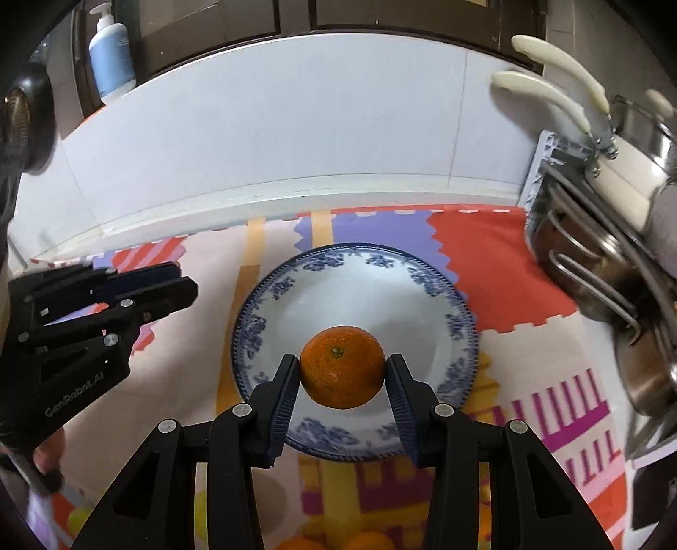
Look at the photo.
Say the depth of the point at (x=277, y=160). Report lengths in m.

around 0.288 metres

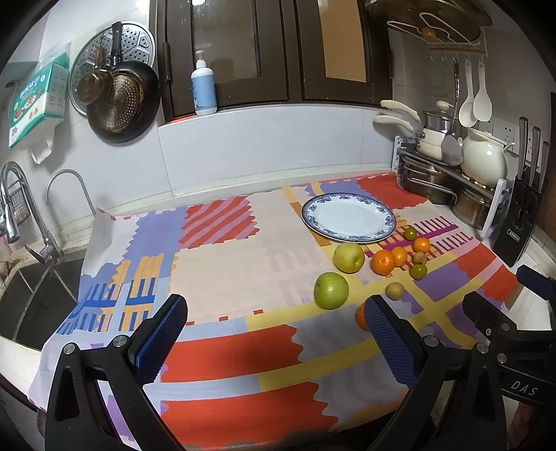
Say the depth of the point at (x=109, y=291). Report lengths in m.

around 0.315 metres

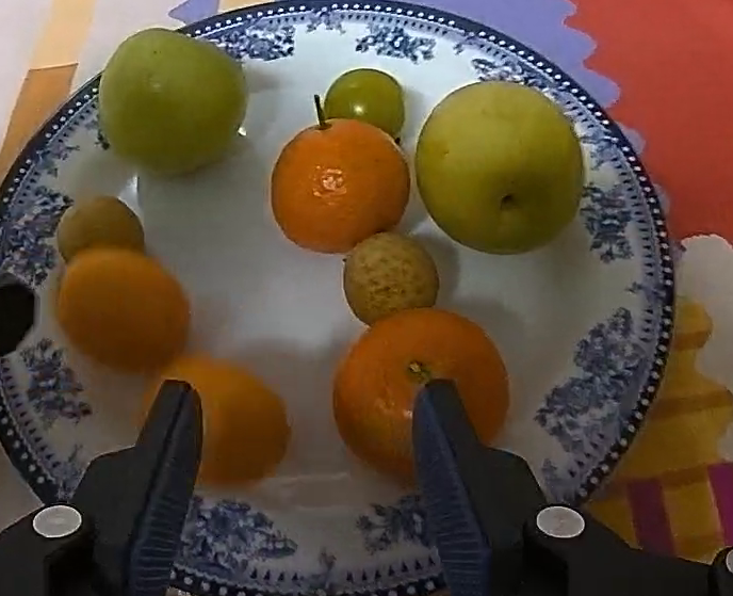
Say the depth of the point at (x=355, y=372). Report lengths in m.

around 0.152 metres

